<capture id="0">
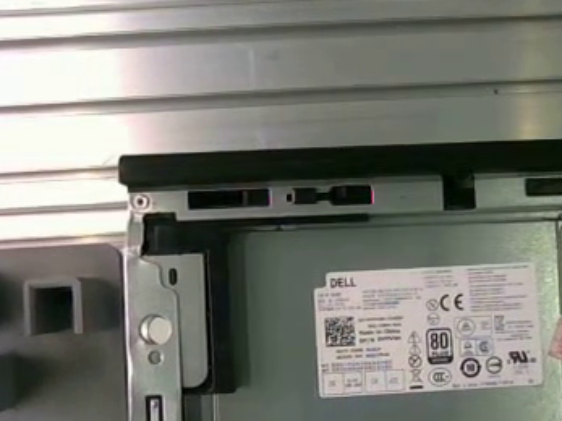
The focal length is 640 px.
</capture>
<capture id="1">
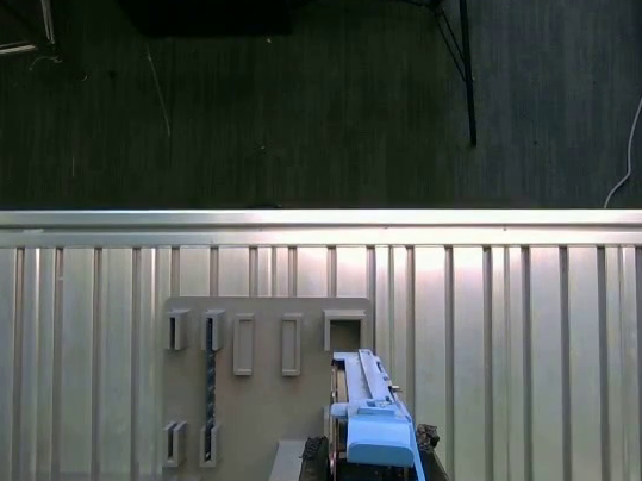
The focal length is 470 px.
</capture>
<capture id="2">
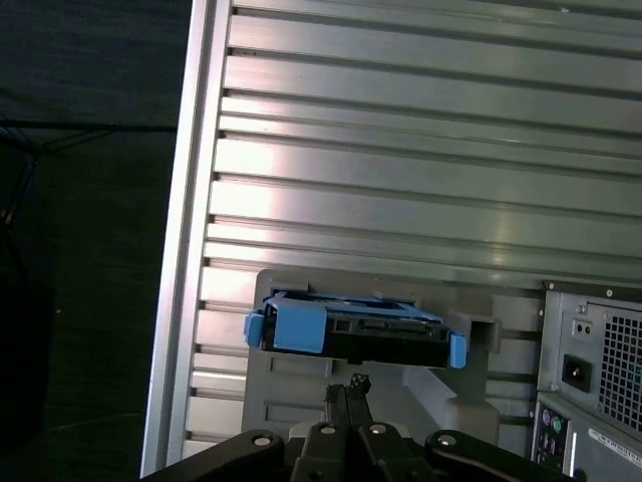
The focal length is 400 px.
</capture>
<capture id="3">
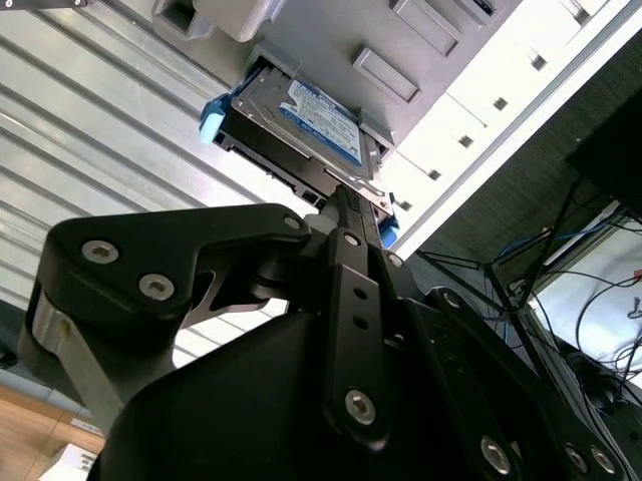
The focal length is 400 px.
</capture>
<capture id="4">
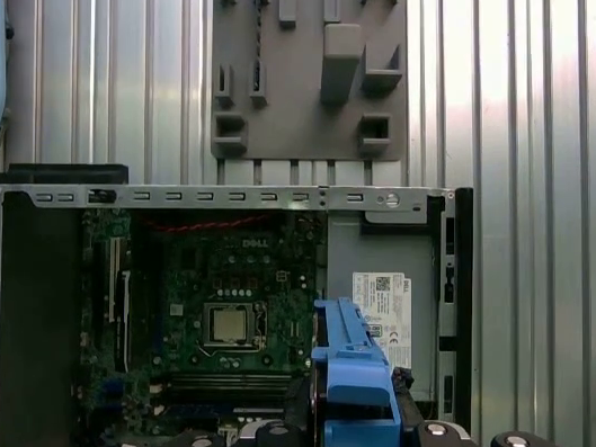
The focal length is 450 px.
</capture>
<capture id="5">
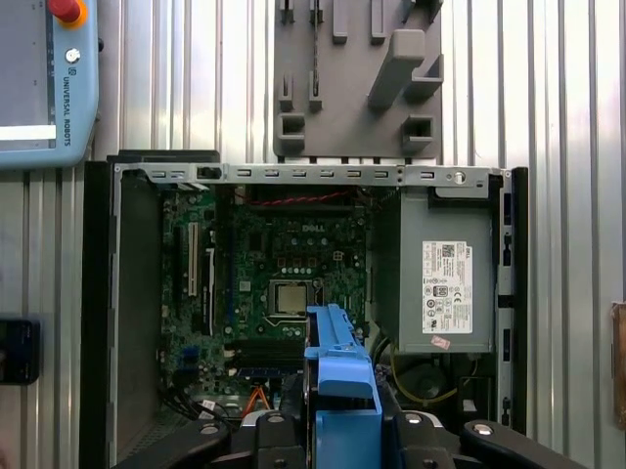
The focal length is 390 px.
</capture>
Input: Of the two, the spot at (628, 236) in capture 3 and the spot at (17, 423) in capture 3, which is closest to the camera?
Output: The spot at (17, 423) in capture 3.
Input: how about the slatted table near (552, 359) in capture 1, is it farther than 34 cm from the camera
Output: Yes.
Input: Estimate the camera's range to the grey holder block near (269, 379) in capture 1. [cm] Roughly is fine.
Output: 46 cm.
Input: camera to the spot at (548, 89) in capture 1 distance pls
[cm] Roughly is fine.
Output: 130 cm.
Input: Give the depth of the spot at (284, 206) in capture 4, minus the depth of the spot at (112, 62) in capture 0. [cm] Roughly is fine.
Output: -8 cm.
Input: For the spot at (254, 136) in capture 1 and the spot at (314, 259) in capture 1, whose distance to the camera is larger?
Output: The spot at (254, 136) in capture 1.
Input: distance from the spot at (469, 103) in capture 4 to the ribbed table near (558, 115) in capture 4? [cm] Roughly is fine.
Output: 10 cm.
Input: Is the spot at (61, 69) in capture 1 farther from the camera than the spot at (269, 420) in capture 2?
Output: Yes.
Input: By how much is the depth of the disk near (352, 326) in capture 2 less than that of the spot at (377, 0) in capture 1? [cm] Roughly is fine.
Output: 112 cm.
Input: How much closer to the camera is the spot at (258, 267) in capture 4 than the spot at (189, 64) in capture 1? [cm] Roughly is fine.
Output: 87 cm.
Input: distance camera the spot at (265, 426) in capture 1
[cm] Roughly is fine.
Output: 46 cm.
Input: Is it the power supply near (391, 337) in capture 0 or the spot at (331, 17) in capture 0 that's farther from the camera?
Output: The spot at (331, 17) in capture 0.
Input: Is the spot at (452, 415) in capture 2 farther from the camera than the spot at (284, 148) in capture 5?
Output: No.
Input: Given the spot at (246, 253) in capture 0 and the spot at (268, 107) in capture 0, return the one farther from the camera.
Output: The spot at (268, 107) in capture 0.
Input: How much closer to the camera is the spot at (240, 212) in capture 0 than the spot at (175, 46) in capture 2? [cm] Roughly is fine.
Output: 97 cm.
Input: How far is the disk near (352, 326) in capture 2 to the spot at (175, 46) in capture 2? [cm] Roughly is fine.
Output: 124 cm.
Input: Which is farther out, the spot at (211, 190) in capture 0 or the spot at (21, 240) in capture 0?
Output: The spot at (21, 240) in capture 0.
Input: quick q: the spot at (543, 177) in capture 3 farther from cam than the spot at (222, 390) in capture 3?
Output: Yes.
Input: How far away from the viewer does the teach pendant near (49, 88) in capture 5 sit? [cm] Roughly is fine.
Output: 45 cm.
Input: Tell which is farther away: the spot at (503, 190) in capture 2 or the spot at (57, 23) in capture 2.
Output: The spot at (57, 23) in capture 2.
